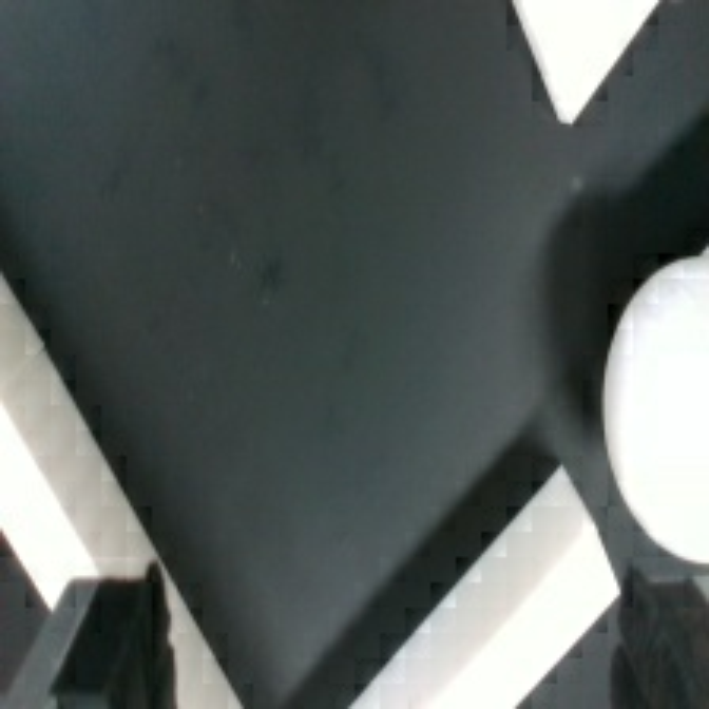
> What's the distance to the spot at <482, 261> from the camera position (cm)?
About 20.0 centimetres from the camera.
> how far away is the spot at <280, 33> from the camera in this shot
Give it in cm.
The spot at <280, 33> sits about 18.3 centimetres away.
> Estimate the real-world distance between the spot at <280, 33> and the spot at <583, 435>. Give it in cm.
It comes to 15.4 centimetres.
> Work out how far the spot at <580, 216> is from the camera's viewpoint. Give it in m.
Looks like 0.198 metres.
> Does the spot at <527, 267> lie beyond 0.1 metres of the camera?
Yes
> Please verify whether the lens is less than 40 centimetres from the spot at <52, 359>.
Yes
